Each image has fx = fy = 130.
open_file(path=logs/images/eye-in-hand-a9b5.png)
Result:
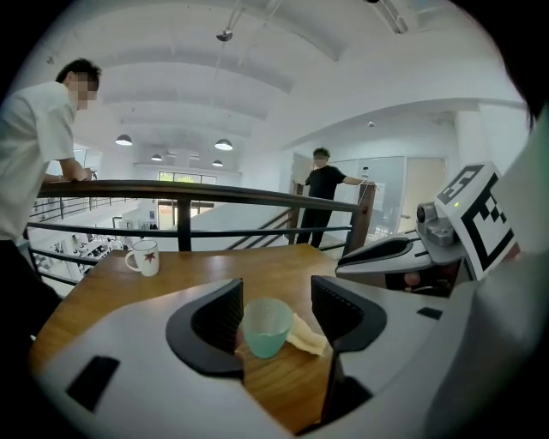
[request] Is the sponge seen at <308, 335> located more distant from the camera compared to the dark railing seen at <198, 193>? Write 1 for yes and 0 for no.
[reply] 0
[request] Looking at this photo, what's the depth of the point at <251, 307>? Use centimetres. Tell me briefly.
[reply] The point at <251, 307> sits 19.2 cm from the camera.
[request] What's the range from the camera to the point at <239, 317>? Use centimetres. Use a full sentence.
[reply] The distance between the lens and the point at <239, 317> is 7.6 cm.
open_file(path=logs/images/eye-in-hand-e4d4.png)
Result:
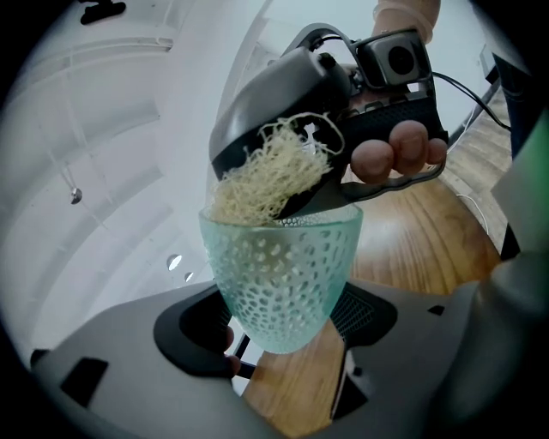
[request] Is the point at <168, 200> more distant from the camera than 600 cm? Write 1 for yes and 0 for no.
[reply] 0
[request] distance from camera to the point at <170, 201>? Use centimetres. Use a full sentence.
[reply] The range from the camera to the point at <170, 201> is 316.6 cm.
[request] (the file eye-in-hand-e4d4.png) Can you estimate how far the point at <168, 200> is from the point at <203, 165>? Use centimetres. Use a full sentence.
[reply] The direct distance between the point at <203, 165> and the point at <168, 200> works out to 233.0 cm.
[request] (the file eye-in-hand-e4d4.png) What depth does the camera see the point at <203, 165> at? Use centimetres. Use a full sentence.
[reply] From the lens, the point at <203, 165> is about 190.8 cm away.
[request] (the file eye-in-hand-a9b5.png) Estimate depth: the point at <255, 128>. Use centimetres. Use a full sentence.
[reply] The distance between the lens and the point at <255, 128> is 397.1 cm.
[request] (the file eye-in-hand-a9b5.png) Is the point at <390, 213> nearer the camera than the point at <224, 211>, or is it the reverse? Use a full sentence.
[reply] Of the two, the point at <390, 213> and the point at <224, 211>, the one nearest the camera is the point at <224, 211>.
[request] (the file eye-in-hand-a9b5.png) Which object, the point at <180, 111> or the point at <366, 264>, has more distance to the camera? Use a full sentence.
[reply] Checking the point at <180, 111> against the point at <366, 264>, the farther from the camera turns out to be the point at <180, 111>.
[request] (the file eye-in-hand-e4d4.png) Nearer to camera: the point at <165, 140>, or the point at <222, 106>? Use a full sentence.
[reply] Between the point at <165, 140> and the point at <222, 106>, the lens is nearest to the point at <222, 106>.
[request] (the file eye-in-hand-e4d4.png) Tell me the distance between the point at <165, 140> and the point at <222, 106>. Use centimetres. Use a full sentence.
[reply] The segment joining the point at <165, 140> and the point at <222, 106> has a length of 148.5 cm.
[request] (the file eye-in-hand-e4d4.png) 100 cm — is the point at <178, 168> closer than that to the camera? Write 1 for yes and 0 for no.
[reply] 0
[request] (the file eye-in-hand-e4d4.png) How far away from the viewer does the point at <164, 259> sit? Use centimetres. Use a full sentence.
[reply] From where the picture was taken, the point at <164, 259> is about 354.9 cm away.
